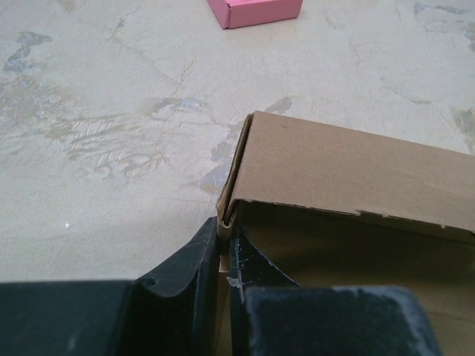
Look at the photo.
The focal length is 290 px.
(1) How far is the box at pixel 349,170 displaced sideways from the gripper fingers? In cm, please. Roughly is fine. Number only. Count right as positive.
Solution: +5
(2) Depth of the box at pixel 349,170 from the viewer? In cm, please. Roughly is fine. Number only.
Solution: 11
